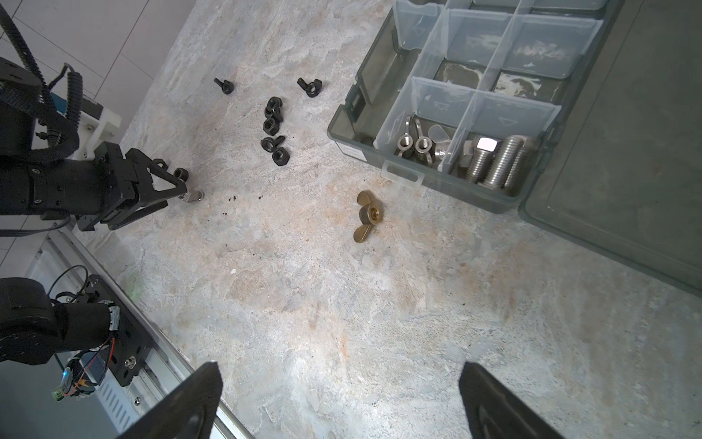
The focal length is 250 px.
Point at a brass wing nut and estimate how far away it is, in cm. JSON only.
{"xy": [369, 214], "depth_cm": 26.5}
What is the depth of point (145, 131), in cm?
49.0
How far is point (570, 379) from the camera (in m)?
0.198
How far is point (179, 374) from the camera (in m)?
0.335
